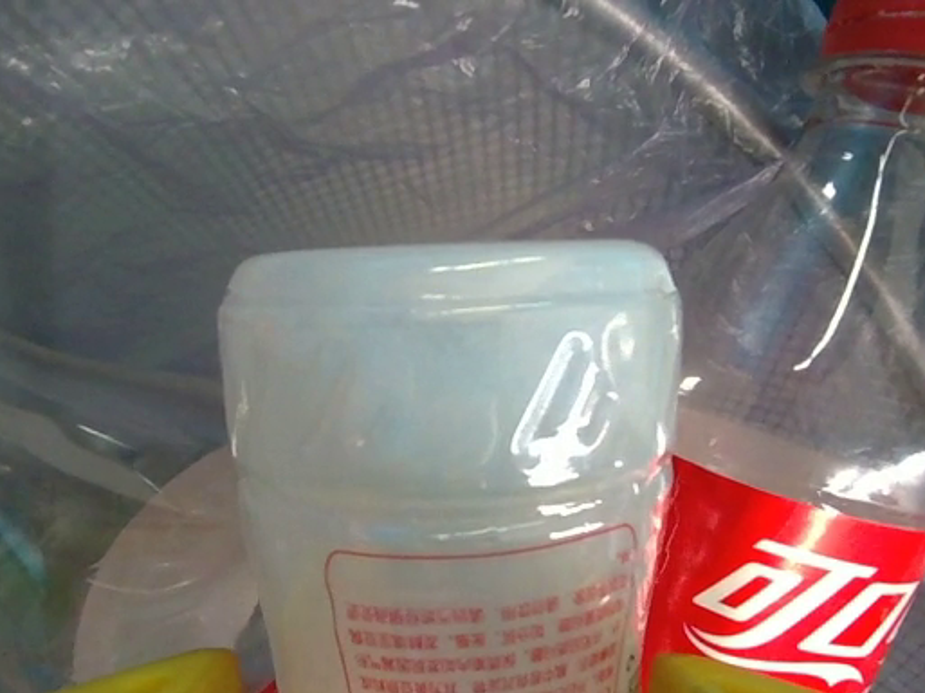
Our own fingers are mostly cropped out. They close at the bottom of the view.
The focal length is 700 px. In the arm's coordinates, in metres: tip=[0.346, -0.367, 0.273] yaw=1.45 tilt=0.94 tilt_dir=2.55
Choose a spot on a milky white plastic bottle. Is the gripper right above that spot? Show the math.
Milky white plastic bottle: at (449, 542)
Where the gripper would land: (442, 690)
Error right in the picture ≈ -0.013 m
Error up in the picture ≈ 0.015 m
Picture right, in the arm's axes = (cos(yaw), sin(yaw)) = (cos(1.45), sin(1.45)) = (0.121, 0.993)
Picture up, in the arm's axes = (-sin(yaw), cos(yaw)) = (-0.993, 0.121)
Move = error right × picture right + error up × picture up = -0.013 × (0.121, 0.993) + 0.015 × (-0.993, 0.121) = (-0.016, -0.011) m
Target = tip + move = (0.346, -0.367) + (-0.016, -0.011) = (0.330, -0.378) m
Length of the move = √((-0.016)² + (-0.011)²) = 0.019 m
Lined up (within 0.02 m)? 0.019 < 0.02, so yes
